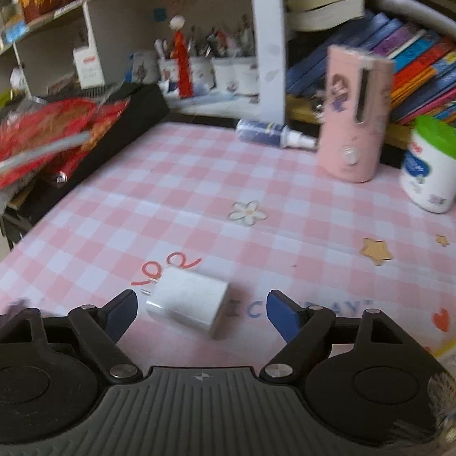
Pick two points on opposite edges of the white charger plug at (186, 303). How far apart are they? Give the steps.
Actual size ≈ 3.9 cm
Endpoints: (179, 323), (198, 273)
Size in pixels = √((198 − 179)² + (323 − 273)²) = 53 px
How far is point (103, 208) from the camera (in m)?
0.310
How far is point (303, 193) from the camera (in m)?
0.288
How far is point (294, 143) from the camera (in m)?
0.343
